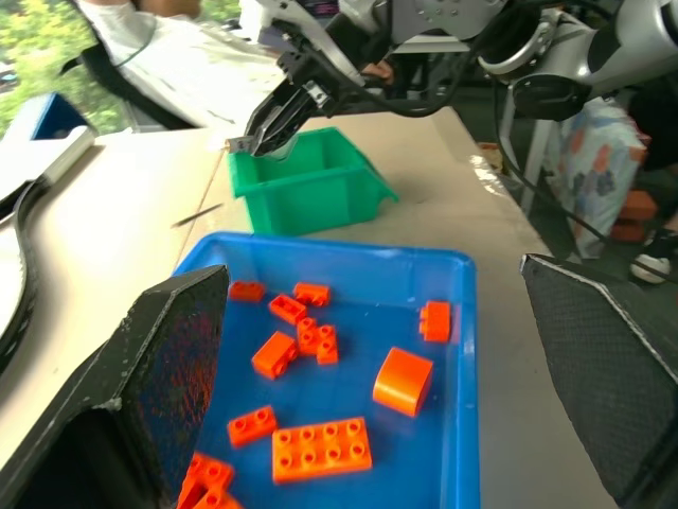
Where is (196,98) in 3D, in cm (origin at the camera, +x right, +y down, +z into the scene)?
(-33.3, -36.4, 95.5)

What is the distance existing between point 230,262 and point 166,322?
0.996ft

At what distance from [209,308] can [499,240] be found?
380 millimetres

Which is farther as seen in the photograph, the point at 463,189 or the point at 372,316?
the point at 463,189

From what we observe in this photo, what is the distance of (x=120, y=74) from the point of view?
37.47 inches

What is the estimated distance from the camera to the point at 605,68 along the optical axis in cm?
31.8

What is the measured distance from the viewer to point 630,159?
1209 mm

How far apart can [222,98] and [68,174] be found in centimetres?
44.8

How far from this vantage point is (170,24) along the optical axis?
0.953 m

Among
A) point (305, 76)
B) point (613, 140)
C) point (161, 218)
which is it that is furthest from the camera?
point (613, 140)

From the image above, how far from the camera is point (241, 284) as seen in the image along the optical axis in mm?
366

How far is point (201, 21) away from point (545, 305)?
1.209 metres

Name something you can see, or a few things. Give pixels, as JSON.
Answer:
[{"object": "green bin", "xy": [308, 191]}]

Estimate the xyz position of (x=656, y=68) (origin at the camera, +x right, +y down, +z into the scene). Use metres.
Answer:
(0.226, -0.135, 0.297)

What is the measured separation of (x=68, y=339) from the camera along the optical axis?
1.146 feet

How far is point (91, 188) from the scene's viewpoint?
556 mm

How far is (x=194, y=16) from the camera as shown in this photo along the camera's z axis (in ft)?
3.371

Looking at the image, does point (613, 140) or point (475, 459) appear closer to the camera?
point (475, 459)
